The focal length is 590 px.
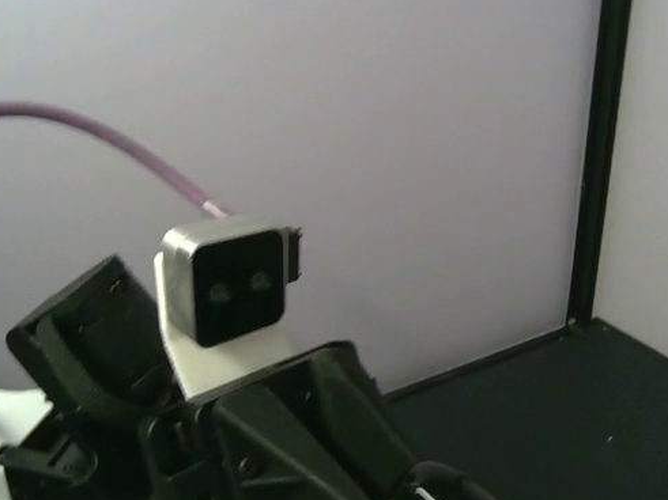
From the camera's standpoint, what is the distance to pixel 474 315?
0.911 meters

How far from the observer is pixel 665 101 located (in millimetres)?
770

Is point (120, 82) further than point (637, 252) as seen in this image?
No

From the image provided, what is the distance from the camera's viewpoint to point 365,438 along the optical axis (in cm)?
20.9

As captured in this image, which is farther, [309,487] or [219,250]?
[219,250]

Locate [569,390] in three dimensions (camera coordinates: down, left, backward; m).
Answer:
(0.190, -0.318, -0.790)

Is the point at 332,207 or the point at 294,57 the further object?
the point at 332,207

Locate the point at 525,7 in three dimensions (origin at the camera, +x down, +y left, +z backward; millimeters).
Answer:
(-310, -245, -753)

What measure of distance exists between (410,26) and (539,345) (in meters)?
0.504

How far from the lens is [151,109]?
0.608m

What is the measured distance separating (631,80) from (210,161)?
0.589m

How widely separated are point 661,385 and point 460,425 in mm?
286

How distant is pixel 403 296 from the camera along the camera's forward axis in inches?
33.02

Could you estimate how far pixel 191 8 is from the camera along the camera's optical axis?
1.936ft

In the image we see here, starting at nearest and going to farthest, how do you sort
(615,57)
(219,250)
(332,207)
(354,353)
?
(219,250), (354,353), (332,207), (615,57)

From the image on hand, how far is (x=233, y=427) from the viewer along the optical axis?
0.658 feet

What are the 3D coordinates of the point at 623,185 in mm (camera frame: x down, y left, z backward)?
(-95, -428, -867)

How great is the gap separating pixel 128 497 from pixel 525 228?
2.393ft

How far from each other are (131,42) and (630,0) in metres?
0.643

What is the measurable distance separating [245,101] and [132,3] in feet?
0.479

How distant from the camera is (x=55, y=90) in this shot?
0.566m

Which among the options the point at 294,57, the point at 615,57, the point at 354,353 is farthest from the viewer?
the point at 615,57

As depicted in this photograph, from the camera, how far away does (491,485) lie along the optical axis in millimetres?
654
